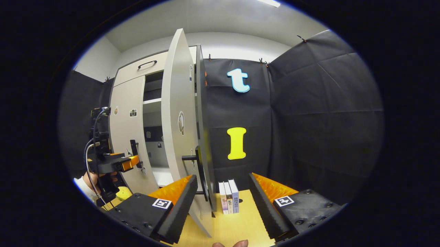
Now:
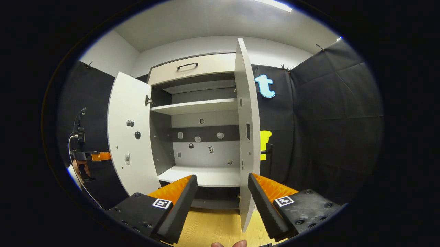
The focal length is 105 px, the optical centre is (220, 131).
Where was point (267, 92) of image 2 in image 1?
[241, 86]
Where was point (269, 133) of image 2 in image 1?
[243, 130]
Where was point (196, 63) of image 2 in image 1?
[154, 61]
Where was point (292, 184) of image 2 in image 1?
hidden
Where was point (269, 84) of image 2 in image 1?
[244, 78]
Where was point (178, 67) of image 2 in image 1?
[139, 66]
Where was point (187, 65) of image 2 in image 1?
[146, 63]
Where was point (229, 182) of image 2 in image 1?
hidden
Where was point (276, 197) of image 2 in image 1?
on the gripper
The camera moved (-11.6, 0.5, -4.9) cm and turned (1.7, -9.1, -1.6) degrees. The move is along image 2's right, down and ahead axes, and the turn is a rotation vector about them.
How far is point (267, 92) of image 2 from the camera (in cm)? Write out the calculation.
Same point in image 1: (241, 86)
Lens distortion: too large to triangulate
Depth ≈ 75.4 cm
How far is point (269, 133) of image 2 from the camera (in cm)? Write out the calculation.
Same point in image 1: (243, 130)
Lens distortion: too large to triangulate
Depth ≈ 79.4 cm
